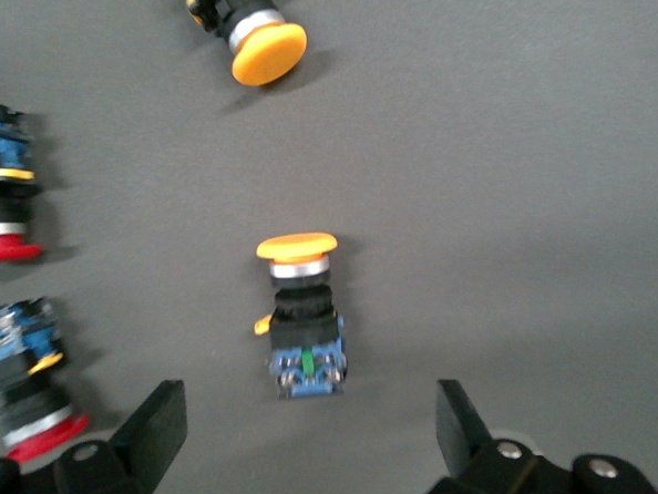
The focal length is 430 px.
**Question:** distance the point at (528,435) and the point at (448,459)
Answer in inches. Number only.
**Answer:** 5.2

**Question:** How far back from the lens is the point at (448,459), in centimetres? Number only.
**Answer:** 13.4

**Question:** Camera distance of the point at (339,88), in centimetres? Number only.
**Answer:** 22.0

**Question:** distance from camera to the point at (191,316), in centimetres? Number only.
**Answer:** 23.4

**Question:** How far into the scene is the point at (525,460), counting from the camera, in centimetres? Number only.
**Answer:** 10.0

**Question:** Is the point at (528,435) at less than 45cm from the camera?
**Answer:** Yes.

